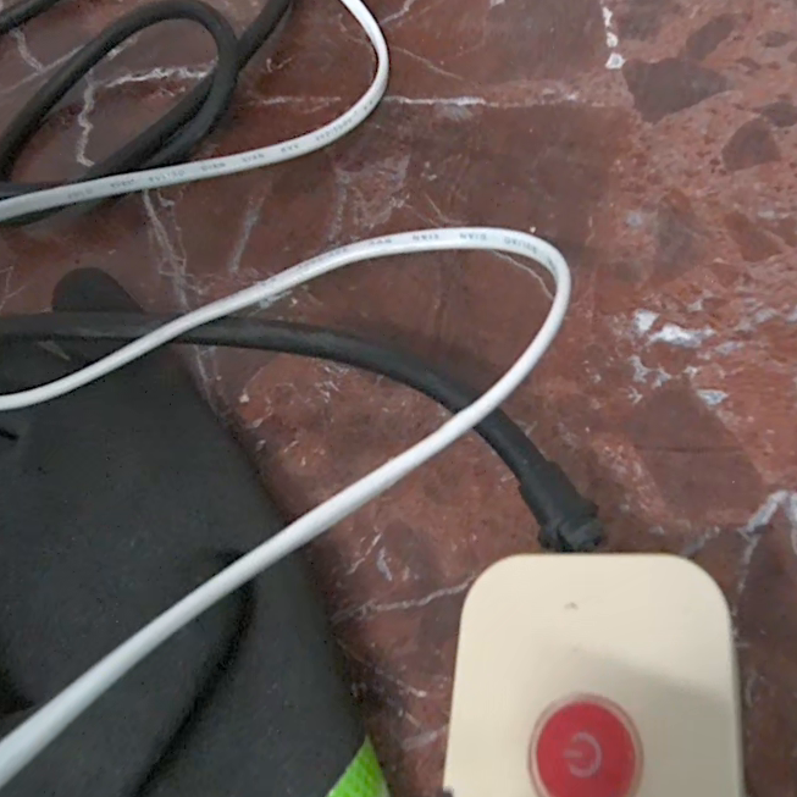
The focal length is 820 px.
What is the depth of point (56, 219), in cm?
28.0
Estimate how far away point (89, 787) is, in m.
0.16
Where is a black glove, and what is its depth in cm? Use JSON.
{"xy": [71, 508], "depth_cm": 19.8}
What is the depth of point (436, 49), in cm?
27.2
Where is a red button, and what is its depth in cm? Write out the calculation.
Pixel: (584, 742)
Endpoints: (532, 762), (637, 743)
Apparent span = √((637 − 532)² + (762 − 743)²) = 107 px
True span ≈ 1.7 cm
Distance from the camera = focal length × true span ÷ apparent span = 820 × 1.7 ÷ 107 = 13.0 cm
